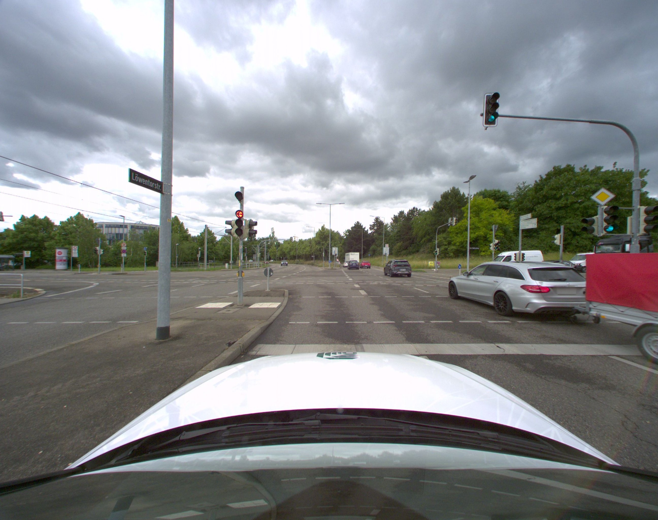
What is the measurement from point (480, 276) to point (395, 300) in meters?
2.91

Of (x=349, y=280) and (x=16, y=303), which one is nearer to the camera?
(x=16, y=303)

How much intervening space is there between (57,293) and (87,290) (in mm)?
1113

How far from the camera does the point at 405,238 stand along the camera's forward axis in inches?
2823

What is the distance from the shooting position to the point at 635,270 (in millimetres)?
3903

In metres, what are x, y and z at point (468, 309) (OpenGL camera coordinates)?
(4.07, -1.51, -7.42)

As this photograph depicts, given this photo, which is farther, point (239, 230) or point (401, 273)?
point (401, 273)

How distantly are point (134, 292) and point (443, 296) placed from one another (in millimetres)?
14838

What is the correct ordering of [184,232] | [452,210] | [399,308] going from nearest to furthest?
1. [399,308]
2. [452,210]
3. [184,232]

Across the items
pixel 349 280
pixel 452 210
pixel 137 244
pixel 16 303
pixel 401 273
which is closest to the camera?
pixel 16 303

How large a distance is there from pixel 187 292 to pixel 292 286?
5.30m

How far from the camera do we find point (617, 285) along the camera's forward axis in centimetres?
417

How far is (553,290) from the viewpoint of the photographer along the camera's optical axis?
5.33m

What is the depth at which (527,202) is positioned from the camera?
49.1m

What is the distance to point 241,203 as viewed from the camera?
8130mm

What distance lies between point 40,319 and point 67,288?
1147 cm

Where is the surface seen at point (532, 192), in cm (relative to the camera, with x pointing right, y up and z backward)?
(3753, 1226, -4651)

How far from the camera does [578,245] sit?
41295 millimetres

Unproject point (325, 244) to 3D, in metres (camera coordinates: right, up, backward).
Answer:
(-2.06, 3.42, -61.78)

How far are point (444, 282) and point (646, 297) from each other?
42.2 feet

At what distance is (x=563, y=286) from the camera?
5.35 metres

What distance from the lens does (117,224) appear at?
6911 centimetres

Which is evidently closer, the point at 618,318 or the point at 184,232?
the point at 618,318
